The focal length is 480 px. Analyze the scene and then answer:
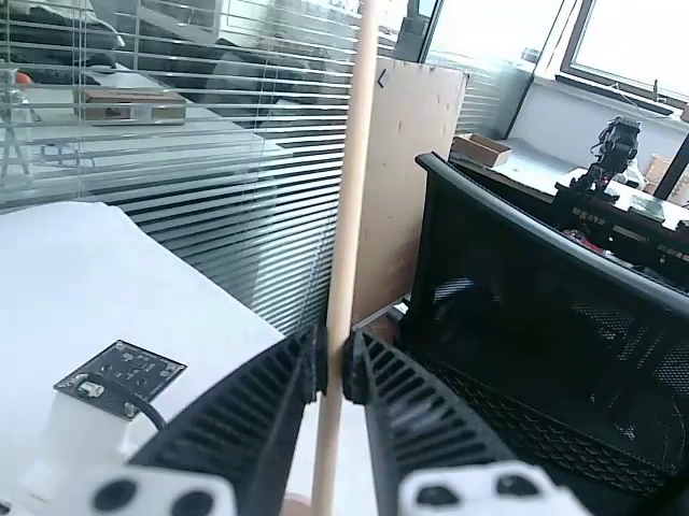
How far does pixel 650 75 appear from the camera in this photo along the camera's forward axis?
2022 millimetres

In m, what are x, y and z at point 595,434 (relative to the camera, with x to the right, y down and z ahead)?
(0.306, 0.225, 0.620)

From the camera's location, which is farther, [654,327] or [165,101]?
[165,101]

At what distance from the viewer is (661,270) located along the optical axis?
1232mm

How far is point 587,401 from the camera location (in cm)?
60.8

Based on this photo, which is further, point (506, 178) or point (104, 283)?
point (506, 178)

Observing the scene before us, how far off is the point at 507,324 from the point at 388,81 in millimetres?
592

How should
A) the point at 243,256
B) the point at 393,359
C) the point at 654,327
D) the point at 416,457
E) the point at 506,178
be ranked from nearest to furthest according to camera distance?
the point at 416,457, the point at 393,359, the point at 654,327, the point at 243,256, the point at 506,178

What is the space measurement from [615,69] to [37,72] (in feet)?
7.265

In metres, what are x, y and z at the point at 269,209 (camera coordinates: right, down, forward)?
(-0.176, -0.102, 1.003)

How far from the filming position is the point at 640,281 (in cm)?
48.8

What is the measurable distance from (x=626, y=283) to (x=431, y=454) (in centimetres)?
47.6

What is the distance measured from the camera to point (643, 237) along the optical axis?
1.213 metres

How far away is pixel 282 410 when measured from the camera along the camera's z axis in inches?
3.86

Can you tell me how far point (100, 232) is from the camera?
61.2cm

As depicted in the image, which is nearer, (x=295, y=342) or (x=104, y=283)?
(x=295, y=342)

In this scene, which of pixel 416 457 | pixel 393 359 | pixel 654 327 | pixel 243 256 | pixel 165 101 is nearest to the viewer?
pixel 416 457

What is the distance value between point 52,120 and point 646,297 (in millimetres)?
729

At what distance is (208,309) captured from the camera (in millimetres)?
540

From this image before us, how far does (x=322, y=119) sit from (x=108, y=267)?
1.892ft

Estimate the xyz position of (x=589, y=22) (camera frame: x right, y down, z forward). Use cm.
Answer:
(102.4, -103.4, 212.5)

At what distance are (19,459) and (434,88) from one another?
1.065 m

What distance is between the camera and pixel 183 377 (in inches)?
17.74
